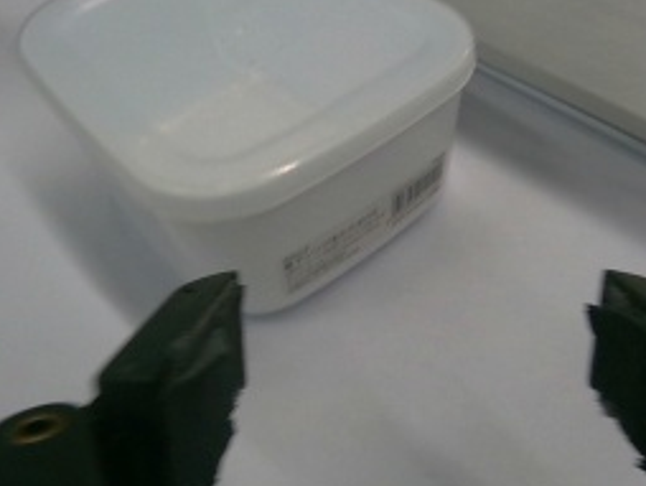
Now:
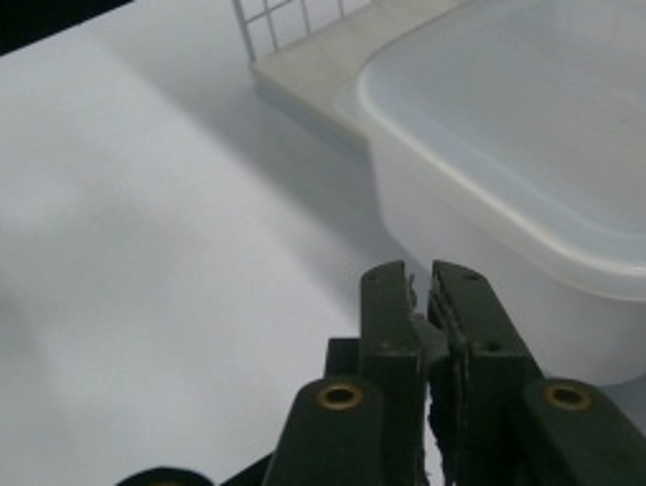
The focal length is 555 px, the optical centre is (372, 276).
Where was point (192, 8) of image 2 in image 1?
out of view
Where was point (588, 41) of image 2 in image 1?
out of view
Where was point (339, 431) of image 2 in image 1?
on the gripper
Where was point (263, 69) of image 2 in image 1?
out of view
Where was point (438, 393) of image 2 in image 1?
on the gripper
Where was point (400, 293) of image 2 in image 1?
on the gripper
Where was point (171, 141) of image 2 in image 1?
out of view
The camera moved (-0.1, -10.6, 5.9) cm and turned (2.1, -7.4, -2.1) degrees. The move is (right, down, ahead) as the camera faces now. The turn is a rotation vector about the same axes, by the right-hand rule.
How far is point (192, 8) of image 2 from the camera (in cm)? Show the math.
Same point in image 1: out of view, so can't triangulate
Depth ≈ 39.3 cm
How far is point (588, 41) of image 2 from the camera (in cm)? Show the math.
Same point in image 1: out of view, so can't triangulate
Depth ≈ 18.1 cm
